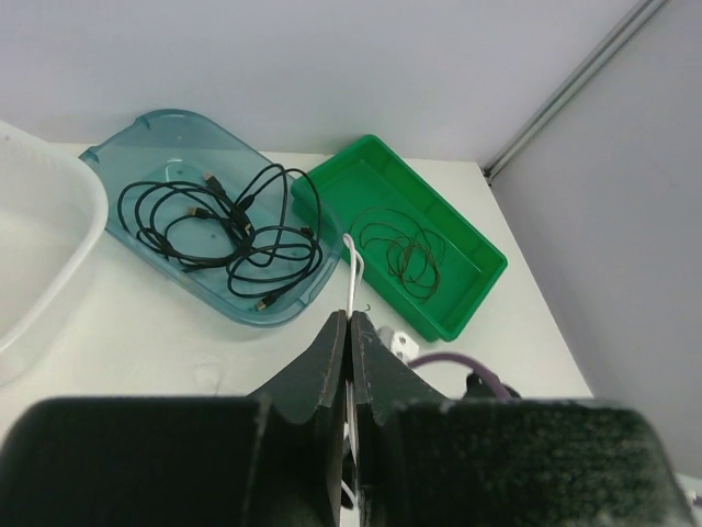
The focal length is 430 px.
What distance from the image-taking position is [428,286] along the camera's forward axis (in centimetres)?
80.2

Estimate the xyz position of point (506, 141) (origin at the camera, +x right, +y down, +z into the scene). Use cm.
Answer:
(35.9, -30.4, 100.9)

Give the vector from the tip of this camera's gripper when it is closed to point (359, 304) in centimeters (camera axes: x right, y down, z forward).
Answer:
(1.1, 4.1, 57.9)

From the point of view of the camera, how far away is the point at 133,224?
2.070 ft

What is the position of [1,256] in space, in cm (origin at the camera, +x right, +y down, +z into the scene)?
(-45.5, -1.8, 55.0)

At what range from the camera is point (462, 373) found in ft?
2.417

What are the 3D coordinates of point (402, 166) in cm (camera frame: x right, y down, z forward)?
(9.6, -20.6, 85.6)

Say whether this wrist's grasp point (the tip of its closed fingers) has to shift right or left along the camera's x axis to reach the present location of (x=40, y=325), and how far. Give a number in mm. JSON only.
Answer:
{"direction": "left", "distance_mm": 332}

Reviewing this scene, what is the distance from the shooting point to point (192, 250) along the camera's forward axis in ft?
2.154

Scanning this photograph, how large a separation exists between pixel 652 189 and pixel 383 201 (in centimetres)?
48.8

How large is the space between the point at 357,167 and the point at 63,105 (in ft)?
1.654

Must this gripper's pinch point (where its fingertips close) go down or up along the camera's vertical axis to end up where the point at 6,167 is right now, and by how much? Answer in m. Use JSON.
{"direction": "up", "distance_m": 0.143}

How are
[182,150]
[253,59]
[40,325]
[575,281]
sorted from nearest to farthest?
[40,325]
[253,59]
[182,150]
[575,281]

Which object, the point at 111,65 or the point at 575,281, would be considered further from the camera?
the point at 575,281

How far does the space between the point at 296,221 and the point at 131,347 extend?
32.6 cm

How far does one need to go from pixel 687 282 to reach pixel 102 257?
3.062 feet

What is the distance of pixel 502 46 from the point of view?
0.746m

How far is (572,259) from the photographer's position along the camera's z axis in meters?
0.916

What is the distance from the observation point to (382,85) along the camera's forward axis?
751 mm

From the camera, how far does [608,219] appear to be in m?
0.840

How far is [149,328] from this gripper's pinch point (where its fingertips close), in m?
0.515

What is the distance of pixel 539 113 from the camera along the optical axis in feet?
3.088

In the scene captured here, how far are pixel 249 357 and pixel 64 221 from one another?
30.6 centimetres

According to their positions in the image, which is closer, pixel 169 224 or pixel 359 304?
pixel 169 224

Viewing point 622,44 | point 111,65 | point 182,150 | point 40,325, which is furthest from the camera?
point 622,44

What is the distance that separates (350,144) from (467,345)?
17.81 inches
